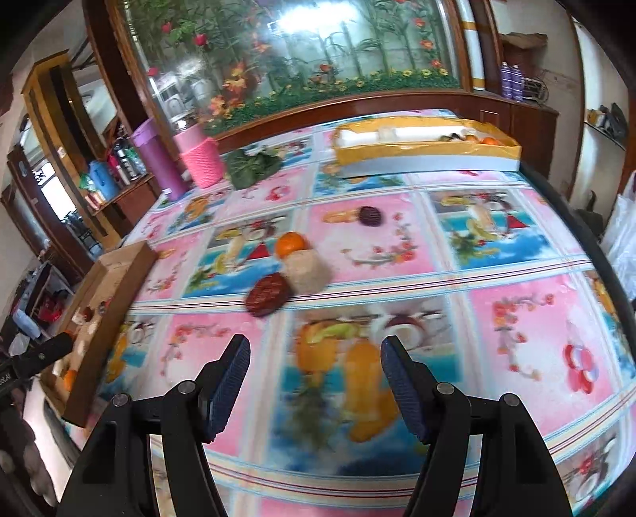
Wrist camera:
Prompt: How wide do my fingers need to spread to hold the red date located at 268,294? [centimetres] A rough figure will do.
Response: 3 cm

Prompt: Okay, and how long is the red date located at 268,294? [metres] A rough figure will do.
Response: 0.04 m

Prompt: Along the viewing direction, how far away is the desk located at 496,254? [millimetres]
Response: 179 mm

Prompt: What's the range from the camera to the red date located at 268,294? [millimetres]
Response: 195 mm

